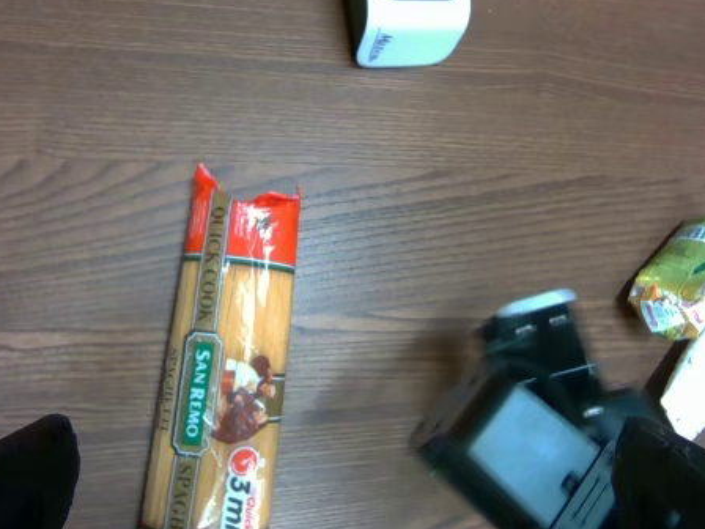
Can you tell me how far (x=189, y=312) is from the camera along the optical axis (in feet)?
1.143

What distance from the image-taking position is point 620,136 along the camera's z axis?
51.3 centimetres

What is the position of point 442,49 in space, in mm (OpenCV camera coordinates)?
(77, -183, 435)

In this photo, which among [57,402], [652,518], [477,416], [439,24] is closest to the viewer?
[652,518]

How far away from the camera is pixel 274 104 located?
41.5 centimetres

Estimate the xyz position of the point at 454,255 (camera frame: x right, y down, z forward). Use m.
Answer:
(0.086, -0.007, 0.440)

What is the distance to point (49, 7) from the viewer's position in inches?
14.84

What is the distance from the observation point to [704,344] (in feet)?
1.507

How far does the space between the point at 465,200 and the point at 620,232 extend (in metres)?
0.166

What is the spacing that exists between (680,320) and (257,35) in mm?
431

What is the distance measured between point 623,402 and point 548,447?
0.420 feet

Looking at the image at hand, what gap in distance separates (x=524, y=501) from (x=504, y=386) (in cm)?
4.5

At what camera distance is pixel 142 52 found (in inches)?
15.41

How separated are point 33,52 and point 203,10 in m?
0.133

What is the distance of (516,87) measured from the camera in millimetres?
487

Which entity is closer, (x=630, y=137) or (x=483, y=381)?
(x=483, y=381)

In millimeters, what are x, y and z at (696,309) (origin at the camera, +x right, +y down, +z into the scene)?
(290, 38, 437)

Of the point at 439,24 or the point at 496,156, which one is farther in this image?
the point at 496,156

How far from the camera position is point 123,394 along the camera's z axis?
35.1 cm

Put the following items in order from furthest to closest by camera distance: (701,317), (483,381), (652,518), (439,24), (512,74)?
(512,74) > (701,317) > (439,24) > (483,381) > (652,518)

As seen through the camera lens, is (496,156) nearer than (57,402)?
No

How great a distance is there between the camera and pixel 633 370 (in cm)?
47.4

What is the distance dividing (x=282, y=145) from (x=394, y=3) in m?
0.137
